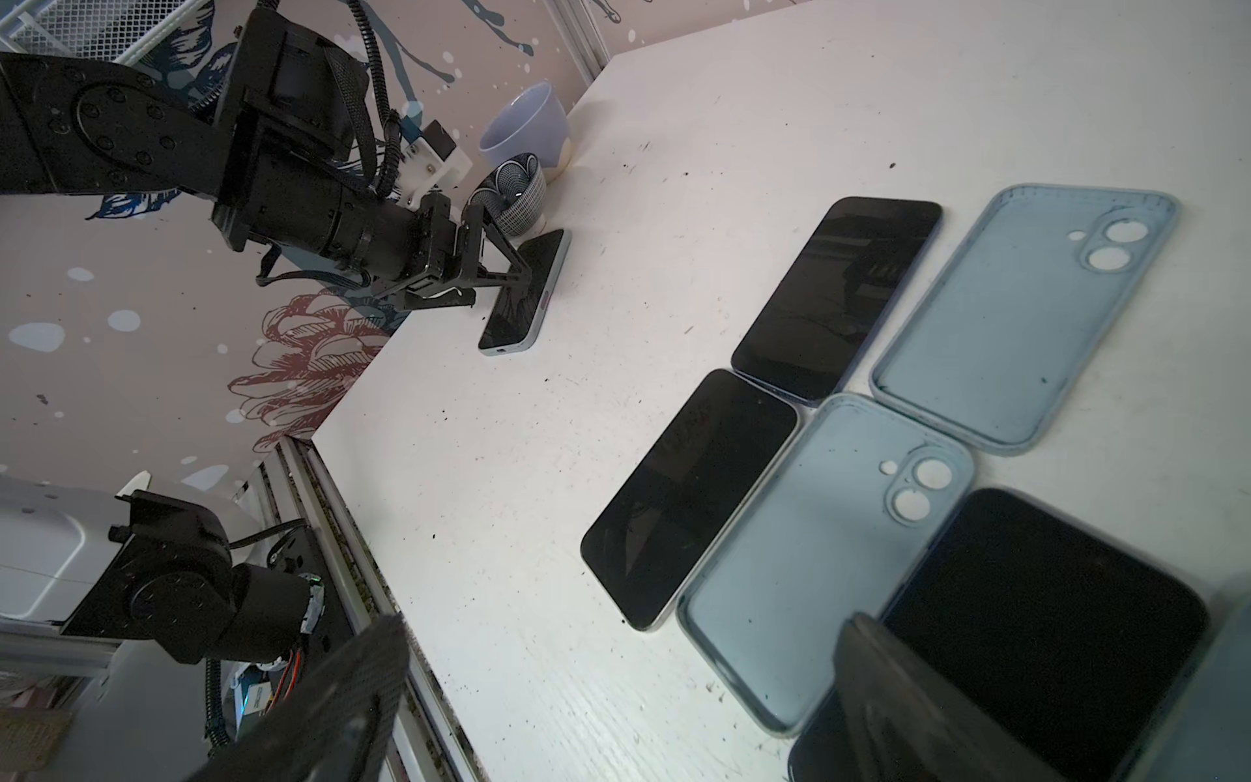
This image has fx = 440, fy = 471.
Operator: If a grasp were aimed at the exact centre of this view, on which side of the gripper would the case at (988, 354) be, right or left?
Robot: Right.
Operator: If you stood in front of the camera looking at it, would the dark phone at (814, 324) be on your left?
Robot: Yes.
